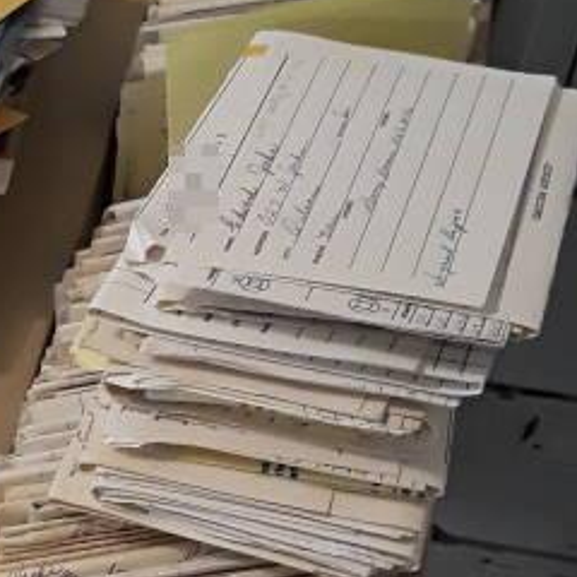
How far does the camera sit from the stack of index cards seen at (323, 301)?
A: 52 inches B: 26 inches C: 7 inches D: 13 inches
B
